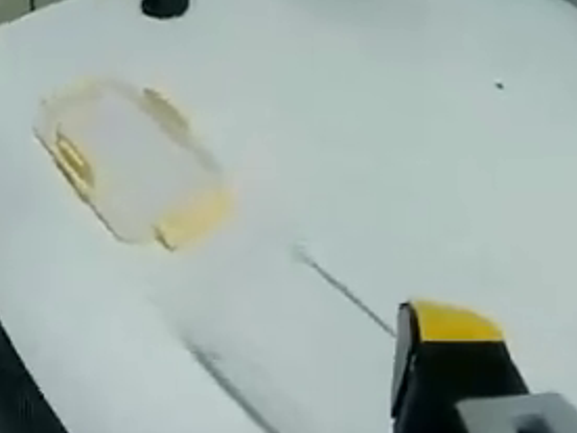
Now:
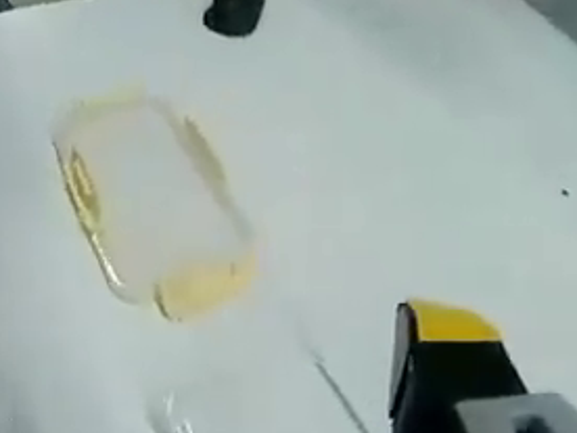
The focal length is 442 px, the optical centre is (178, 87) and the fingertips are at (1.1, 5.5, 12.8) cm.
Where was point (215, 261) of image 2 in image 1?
[199, 197]
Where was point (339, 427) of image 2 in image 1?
[338, 306]
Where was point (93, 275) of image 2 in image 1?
[96, 228]
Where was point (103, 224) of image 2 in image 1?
[97, 188]
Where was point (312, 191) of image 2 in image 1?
[269, 125]
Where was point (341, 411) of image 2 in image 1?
[338, 294]
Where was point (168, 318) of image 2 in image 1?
[169, 249]
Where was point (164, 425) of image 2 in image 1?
[185, 333]
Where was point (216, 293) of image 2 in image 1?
[204, 222]
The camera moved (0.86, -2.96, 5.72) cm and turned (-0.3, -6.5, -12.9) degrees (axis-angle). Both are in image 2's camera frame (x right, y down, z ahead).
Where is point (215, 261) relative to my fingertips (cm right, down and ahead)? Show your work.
In image 1: (199, 197)
Lens distortion: too large to triangulate
Depth by eye ≈ 28.8 cm
Right of the camera ≈ 2.6 cm
Down from the camera ≈ 12.0 cm
From the fingertips = (right, down, depth) - fingertips = (2.6, 12.0, 28.8) - (1.1, 5.5, 12.8) = (1.5, 6.5, 16.0) cm
If I closed now, would that point be between the fingertips? no
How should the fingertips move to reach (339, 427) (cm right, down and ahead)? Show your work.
In image 1: (338, 306)
Lens distortion: too large to triangulate
Depth by eye ≈ 19.8 cm
Right of the camera ≈ 9.9 cm
Down from the camera ≈ 20.9 cm
From the fingertips = (right, down, depth) - fingertips = (9.9, 20.9, 19.8) - (1.1, 5.5, 12.8) = (8.8, 15.4, 7.0) cm
If I closed now, would that point be between the fingertips? no
